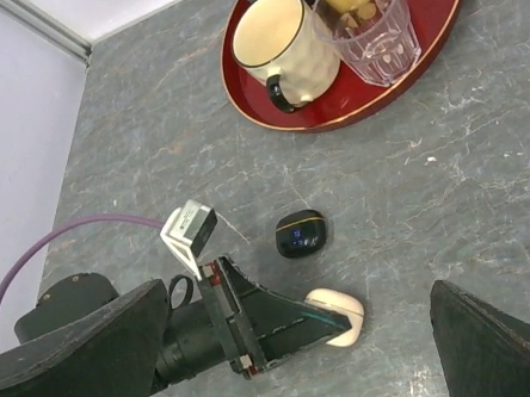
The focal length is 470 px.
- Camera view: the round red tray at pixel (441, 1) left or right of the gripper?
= right
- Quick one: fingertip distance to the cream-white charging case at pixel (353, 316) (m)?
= 0.261
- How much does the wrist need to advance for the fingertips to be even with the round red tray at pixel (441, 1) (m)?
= 0.388
